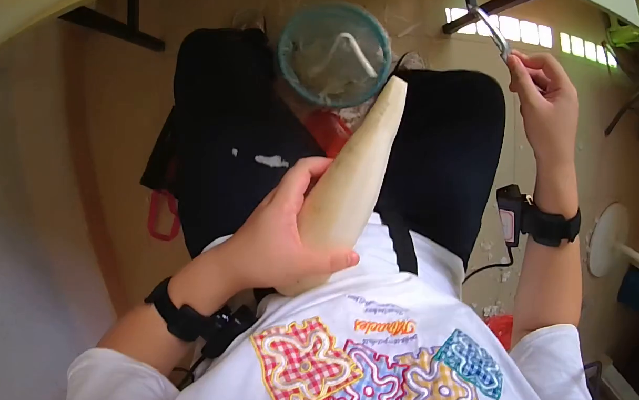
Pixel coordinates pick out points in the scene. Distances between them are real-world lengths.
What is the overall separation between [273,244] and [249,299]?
11.1 cm

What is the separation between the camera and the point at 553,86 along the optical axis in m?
0.252

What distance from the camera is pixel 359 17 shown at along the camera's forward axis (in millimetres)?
666

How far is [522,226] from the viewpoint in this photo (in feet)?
1.038

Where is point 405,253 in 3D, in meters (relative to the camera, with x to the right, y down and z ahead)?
(0.099, 0.060, 0.355)

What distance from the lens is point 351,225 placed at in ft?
0.862

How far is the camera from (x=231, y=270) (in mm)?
258

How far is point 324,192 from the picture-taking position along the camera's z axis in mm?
265

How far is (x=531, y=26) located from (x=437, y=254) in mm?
1124

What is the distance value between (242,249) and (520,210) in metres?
0.297

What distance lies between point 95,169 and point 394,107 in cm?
107.5

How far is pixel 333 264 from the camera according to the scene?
0.850ft

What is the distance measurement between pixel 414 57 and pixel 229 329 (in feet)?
3.066

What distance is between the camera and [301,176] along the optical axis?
0.277 m

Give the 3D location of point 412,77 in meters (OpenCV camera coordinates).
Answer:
(0.179, -0.229, 0.560)

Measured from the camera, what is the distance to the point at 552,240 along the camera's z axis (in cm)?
27.9

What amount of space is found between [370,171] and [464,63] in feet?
3.098

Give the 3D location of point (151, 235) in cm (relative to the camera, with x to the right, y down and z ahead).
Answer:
(-57.9, 12.2, 100.8)
